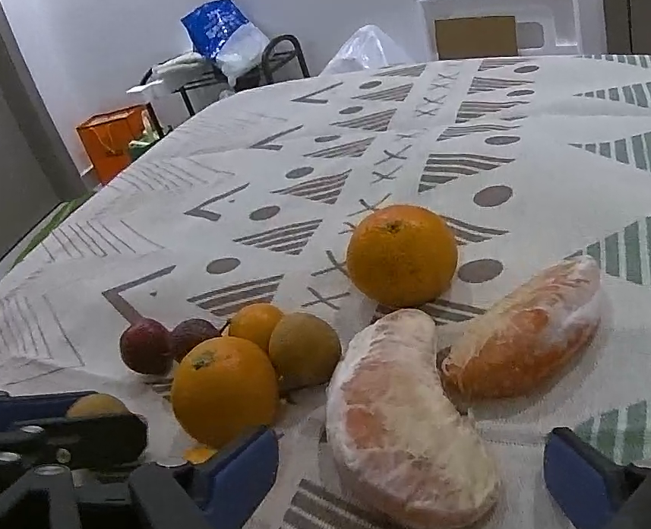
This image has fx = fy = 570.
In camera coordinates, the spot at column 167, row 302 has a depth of 27 centimetres.
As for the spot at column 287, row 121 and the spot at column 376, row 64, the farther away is the spot at column 376, row 64.
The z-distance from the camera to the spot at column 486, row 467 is 15 centimetres.
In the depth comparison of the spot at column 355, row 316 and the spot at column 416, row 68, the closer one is the spot at column 355, row 316.
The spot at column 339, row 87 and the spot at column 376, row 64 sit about 116 centimetres from each other.
